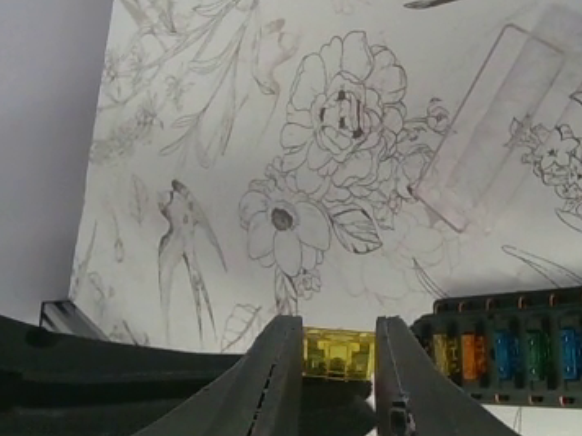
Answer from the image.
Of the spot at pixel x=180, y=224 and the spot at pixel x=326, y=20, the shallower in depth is the spot at pixel x=326, y=20.
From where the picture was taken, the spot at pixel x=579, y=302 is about 9.9in away.
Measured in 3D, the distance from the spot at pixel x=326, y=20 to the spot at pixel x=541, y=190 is 7.5in.
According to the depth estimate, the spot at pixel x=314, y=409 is 6.0in from the camera.
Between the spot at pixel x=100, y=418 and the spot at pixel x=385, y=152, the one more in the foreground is the spot at pixel x=100, y=418.
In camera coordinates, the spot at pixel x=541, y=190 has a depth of 11.4in.
